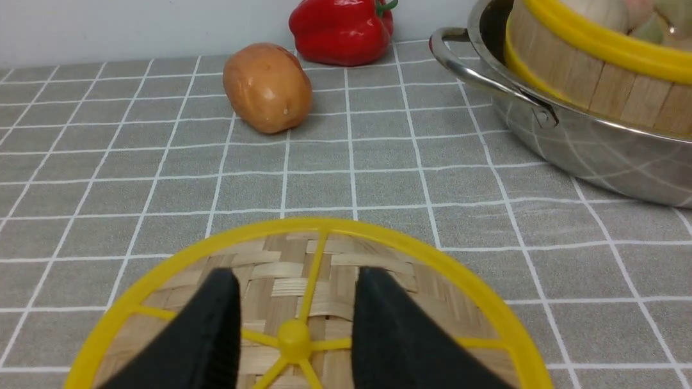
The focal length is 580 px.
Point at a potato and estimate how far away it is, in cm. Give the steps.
Location: (267, 87)
Endpoints: (244, 47), (290, 128)
Size in the image = sqrt((290 - 244)^2 + (128 - 47)^2) = 93 px
Physical size: about 6.7 cm
Depth = focal length * physical size / size in the image = 580 * 6.7 / 93 = 41.8 cm
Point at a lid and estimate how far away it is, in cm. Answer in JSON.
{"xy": [282, 261], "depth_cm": 30.0}
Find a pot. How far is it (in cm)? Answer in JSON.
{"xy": [577, 146], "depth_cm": 31.8}
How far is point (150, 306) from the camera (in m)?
0.282
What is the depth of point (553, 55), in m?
0.325
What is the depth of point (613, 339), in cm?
25.9
